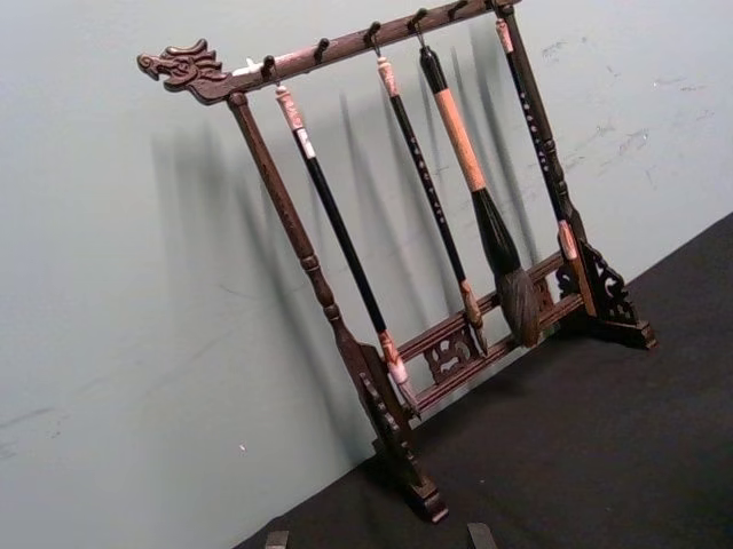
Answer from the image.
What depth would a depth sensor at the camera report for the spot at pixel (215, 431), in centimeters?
47.8 cm

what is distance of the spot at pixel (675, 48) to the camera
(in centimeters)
63.8 cm

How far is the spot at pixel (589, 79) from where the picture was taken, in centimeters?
59.6 cm

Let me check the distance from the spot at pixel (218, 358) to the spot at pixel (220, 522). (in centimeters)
17.9 cm

